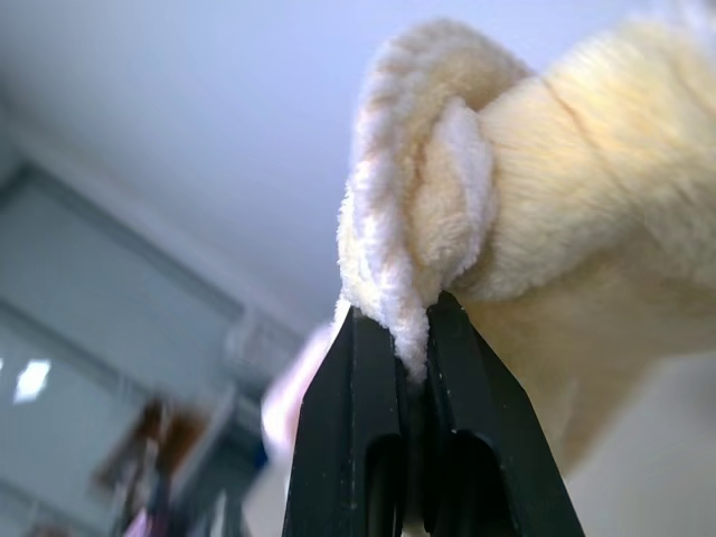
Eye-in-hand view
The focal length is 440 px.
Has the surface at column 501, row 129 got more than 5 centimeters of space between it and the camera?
yes

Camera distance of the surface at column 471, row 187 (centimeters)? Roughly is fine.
Estimated at 7 centimeters.

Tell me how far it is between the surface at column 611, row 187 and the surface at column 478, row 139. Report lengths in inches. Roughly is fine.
About 1 inch apart.

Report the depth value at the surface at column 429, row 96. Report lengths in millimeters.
Approximately 83 millimeters.

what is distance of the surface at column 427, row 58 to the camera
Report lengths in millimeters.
Maybe 87 millimeters.

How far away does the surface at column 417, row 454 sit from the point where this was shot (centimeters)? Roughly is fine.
About 7 centimeters.

